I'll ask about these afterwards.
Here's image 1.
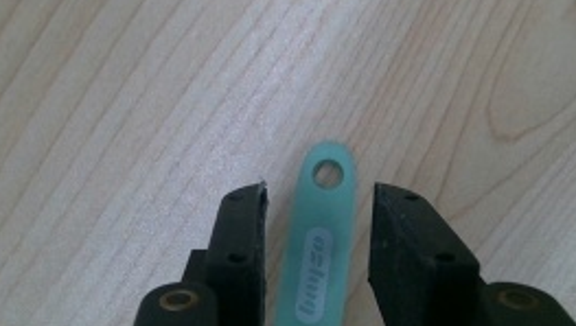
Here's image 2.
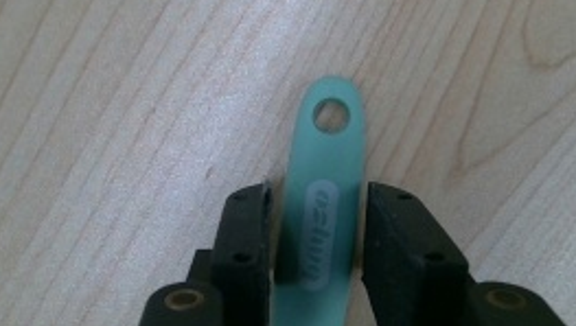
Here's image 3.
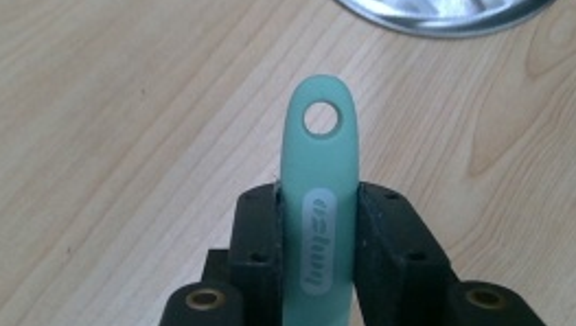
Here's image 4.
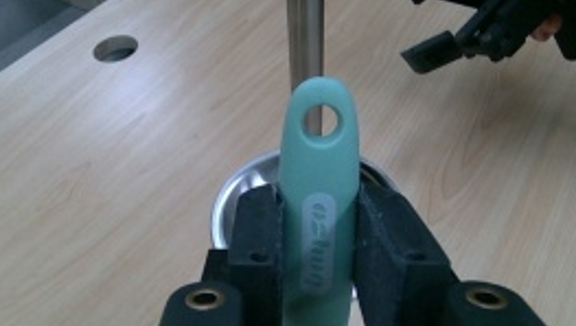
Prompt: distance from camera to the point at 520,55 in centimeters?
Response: The point at 520,55 sits about 47.8 centimeters away.

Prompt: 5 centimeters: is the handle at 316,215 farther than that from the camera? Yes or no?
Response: Yes

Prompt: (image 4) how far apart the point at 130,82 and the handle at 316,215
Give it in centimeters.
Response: ~41.8 centimeters

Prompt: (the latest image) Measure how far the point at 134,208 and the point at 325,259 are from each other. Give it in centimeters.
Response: That's roughly 29.5 centimeters.

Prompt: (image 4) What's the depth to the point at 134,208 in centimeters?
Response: Around 37.4 centimeters.

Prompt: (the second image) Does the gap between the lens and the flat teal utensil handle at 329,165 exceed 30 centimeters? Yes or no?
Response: No

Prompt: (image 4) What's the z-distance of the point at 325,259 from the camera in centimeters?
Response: Roughly 11.0 centimeters from the viewpoint.

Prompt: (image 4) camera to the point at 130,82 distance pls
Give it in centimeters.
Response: The depth is 47.8 centimeters.

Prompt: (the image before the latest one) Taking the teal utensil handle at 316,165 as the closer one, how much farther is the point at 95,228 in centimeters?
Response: Around 10.5 centimeters, I think.

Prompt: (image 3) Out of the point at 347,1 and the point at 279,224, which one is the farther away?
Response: That would be the point at 347,1.

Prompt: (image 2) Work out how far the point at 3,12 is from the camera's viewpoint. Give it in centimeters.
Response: Somewhere near 11.1 centimeters.

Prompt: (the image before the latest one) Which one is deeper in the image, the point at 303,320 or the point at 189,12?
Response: The point at 189,12, I'd say.

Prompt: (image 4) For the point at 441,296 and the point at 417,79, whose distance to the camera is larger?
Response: I'd go with the point at 417,79.

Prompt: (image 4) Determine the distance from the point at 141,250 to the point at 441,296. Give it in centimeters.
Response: Close to 30.6 centimeters.

